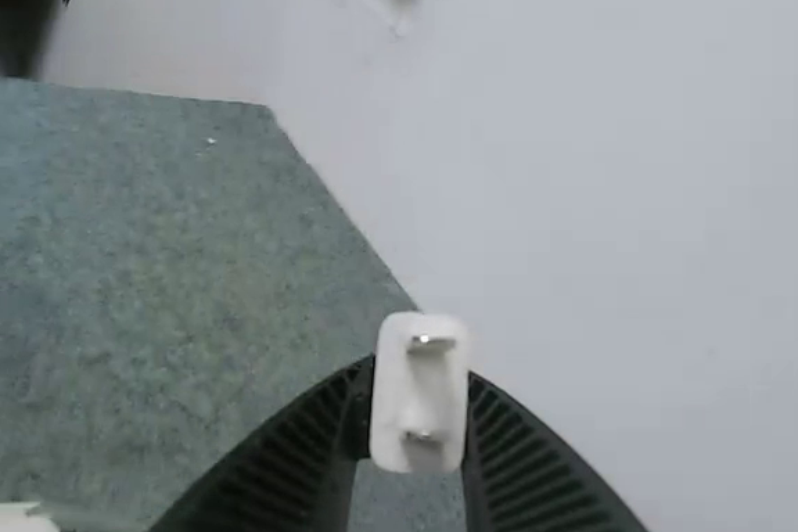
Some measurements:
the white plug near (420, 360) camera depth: 12 cm
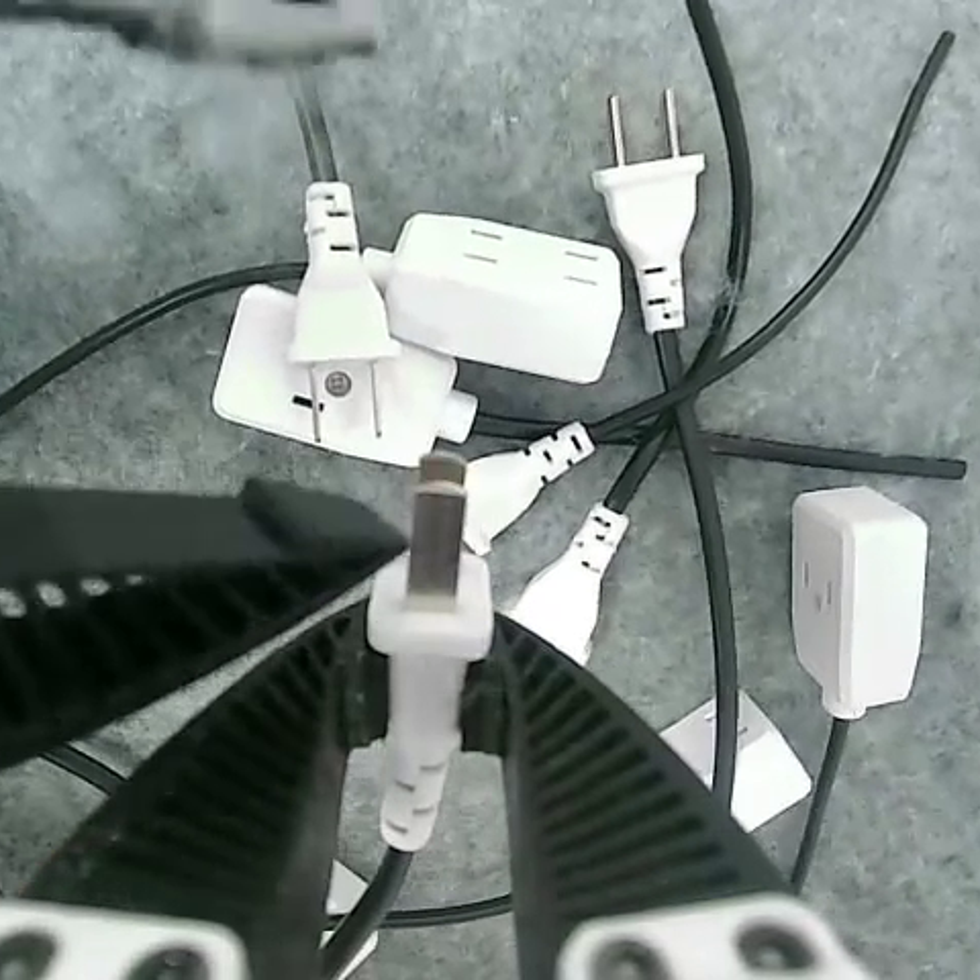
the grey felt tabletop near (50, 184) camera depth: 21 cm
